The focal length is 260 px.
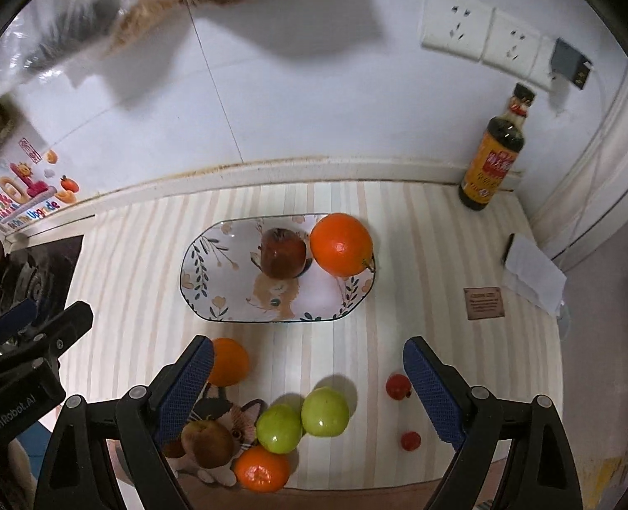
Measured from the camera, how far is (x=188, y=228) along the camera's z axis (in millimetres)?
422

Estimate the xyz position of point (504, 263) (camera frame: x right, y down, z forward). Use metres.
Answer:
(0.324, 0.010, 0.350)

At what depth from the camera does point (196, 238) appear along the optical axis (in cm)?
37.5

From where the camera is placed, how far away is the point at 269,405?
28.7cm

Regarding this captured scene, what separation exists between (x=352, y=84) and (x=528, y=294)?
424mm

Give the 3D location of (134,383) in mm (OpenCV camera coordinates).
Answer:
(-286, 201, 298)

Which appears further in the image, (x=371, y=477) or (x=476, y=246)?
(x=476, y=246)

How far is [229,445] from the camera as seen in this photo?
238 millimetres

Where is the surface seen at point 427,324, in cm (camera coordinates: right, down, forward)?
(15.7, 9.4, 32.3)

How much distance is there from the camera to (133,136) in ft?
1.068

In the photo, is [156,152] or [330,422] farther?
[156,152]

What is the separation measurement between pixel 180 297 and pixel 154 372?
0.128m

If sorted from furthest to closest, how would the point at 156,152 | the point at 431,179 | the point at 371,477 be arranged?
1. the point at 431,179
2. the point at 156,152
3. the point at 371,477

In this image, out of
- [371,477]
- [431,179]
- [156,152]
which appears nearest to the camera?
[371,477]

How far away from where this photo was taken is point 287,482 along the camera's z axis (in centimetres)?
23.4

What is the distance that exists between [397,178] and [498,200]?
0.729 ft

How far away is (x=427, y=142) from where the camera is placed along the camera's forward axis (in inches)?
14.53

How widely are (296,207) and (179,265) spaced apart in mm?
220

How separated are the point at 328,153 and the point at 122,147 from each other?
1.228 feet

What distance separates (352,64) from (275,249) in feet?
0.853

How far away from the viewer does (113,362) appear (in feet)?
1.027

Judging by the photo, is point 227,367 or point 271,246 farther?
point 271,246

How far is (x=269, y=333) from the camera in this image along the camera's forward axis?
0.332 metres
